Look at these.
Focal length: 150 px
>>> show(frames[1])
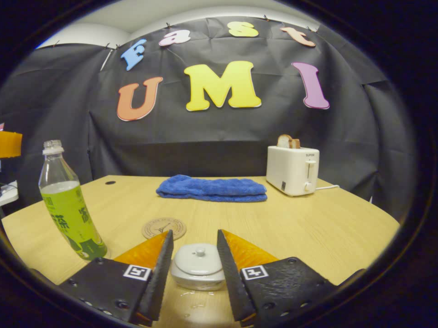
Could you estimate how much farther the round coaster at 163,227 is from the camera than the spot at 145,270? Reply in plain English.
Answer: My estimate is 20.4 cm.
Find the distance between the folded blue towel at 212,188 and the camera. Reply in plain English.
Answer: Approximately 43.4 cm.
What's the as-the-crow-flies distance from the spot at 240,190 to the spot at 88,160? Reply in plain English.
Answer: Straight line: 90.2 cm.
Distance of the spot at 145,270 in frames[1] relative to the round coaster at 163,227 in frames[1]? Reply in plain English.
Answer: My estimate is 22.9 cm.
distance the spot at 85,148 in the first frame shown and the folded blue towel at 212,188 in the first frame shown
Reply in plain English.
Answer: That's roughly 84.0 cm.
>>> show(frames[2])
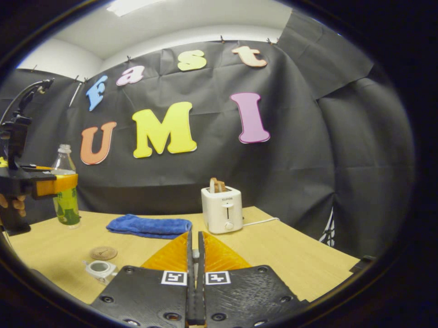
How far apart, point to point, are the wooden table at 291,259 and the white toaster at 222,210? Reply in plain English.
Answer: Best guess: 27.9 cm.
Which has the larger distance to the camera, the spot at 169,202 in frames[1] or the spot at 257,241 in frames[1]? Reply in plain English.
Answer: The more distant is the spot at 169,202 in frames[1].
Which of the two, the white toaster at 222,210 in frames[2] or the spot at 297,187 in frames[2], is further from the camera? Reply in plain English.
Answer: The farther one is the spot at 297,187 in frames[2].
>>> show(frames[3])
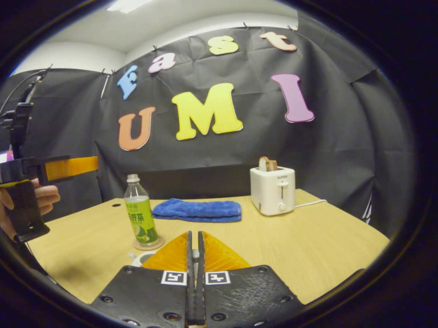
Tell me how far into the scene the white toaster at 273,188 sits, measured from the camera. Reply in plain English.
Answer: 42.2 cm.
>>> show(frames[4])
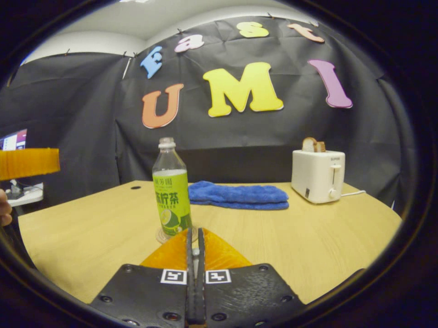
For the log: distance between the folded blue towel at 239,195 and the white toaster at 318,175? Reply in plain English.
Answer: Estimated: 23.9 cm.
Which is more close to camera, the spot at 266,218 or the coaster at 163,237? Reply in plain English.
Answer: the coaster at 163,237
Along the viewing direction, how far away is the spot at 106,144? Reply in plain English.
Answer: Somewhere near 77.1 cm.
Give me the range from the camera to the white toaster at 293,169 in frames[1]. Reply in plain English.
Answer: About 40.0 cm from the camera.
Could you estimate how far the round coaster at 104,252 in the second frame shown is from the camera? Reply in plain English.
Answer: Roughly 25.2 cm.
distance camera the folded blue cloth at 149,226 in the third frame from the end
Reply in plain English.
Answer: Its depth is about 45.2 cm.
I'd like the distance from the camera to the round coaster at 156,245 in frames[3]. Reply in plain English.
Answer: It's roughly 29.9 cm from the lens.
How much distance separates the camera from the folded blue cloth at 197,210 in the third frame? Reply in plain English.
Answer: Around 48.3 cm.
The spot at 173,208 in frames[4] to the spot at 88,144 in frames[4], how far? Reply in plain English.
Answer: About 95.1 cm, straight-line.
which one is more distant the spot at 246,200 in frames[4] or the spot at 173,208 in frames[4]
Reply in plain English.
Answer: The spot at 246,200 in frames[4], by depth.
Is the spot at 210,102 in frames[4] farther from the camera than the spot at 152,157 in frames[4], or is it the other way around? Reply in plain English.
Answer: The spot at 152,157 in frames[4] is further.
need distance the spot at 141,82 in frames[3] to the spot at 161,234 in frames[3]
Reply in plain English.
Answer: They're about 109.0 cm apart.
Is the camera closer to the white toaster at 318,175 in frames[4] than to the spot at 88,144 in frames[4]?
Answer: yes
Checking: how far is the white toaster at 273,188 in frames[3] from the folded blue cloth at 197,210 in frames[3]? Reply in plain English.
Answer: ~26.7 cm
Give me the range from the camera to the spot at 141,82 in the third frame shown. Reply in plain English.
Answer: Depth: 80.1 cm.
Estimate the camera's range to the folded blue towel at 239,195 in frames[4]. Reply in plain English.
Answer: Roughly 41.5 cm from the viewpoint.
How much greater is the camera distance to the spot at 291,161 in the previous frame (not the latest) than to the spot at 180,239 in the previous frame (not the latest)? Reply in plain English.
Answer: The spot at 291,161 in the previous frame (not the latest) sits 50.8 cm further back.
